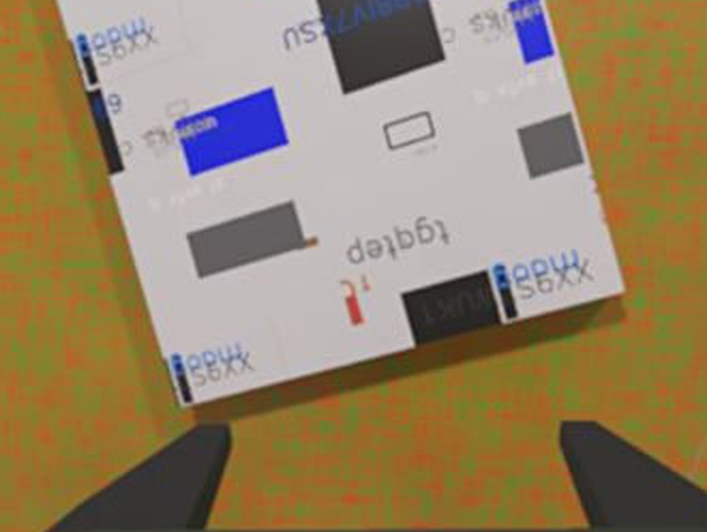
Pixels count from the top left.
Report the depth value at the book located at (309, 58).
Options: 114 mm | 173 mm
173 mm
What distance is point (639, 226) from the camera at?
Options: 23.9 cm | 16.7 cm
16.7 cm
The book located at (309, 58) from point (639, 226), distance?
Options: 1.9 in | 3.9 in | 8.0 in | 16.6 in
3.9 in
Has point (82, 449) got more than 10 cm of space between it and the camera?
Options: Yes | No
Yes
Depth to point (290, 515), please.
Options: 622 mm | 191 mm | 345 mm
191 mm
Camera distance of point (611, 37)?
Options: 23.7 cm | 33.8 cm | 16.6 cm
16.6 cm
